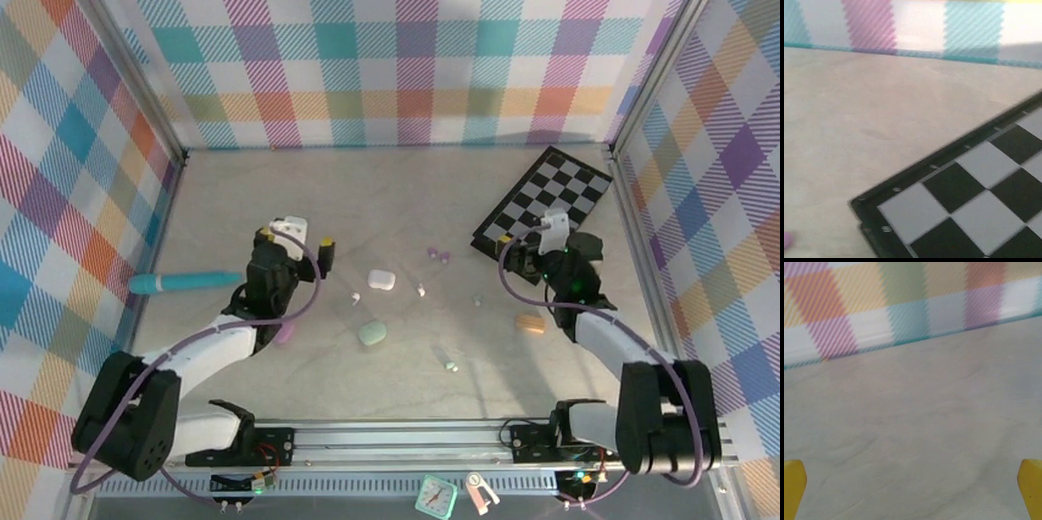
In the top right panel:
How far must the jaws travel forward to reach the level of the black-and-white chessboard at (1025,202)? About 4.5 in.
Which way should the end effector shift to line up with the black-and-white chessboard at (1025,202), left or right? Right.
